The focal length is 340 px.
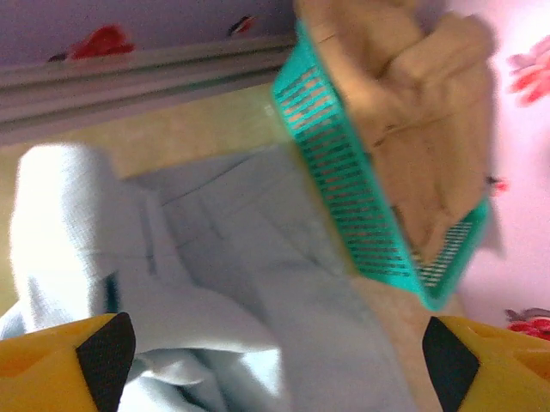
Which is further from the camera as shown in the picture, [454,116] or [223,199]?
[454,116]

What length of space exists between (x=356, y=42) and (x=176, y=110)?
0.647 feet

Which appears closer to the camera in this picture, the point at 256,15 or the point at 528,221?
the point at 256,15

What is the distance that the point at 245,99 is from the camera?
1.288 feet

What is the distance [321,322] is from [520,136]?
389 mm

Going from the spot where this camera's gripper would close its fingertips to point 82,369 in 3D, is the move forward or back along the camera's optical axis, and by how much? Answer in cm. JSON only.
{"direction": "back", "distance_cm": 2.4}

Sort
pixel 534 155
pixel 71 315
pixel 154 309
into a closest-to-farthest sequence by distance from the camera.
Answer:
1. pixel 71 315
2. pixel 154 309
3. pixel 534 155

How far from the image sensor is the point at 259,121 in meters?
0.399

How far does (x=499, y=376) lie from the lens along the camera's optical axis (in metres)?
0.063

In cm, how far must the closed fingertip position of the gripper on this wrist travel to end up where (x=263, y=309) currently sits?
26.9

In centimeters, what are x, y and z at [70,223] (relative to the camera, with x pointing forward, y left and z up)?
(16.2, 9.9, -0.9)

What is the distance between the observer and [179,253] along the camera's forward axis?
0.307 meters

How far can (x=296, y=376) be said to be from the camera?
0.360 metres

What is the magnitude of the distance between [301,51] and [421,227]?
0.241m

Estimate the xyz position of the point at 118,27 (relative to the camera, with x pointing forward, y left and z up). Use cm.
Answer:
(31.2, 14.6, 16.6)

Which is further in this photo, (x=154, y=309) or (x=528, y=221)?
(x=528, y=221)

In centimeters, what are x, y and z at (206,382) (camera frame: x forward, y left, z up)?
(25.6, 5.2, -13.5)

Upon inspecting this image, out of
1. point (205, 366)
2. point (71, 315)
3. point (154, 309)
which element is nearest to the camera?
point (71, 315)

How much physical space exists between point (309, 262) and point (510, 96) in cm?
37.0

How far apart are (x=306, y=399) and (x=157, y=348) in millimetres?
245

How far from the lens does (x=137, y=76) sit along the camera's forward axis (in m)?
0.354

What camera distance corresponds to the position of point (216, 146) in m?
0.355

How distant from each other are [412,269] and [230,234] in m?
0.194

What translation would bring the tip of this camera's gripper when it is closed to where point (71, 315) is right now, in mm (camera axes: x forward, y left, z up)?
(61, 96, -21)

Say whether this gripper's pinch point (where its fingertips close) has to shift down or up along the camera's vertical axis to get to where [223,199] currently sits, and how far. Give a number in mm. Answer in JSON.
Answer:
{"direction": "up", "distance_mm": 36}

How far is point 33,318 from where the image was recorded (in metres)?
0.155

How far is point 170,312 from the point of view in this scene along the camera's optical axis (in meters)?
0.187
